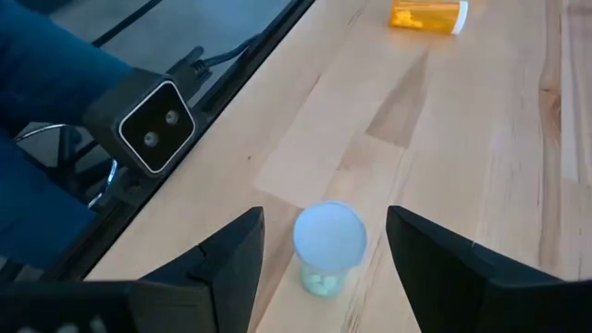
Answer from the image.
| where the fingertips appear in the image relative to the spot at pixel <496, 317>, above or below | Above. |
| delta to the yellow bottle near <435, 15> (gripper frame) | Right by 10.7 cm / up by 9.0 cm / forward by 19.9 cm. |
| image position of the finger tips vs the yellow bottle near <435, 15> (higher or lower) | Lower. |
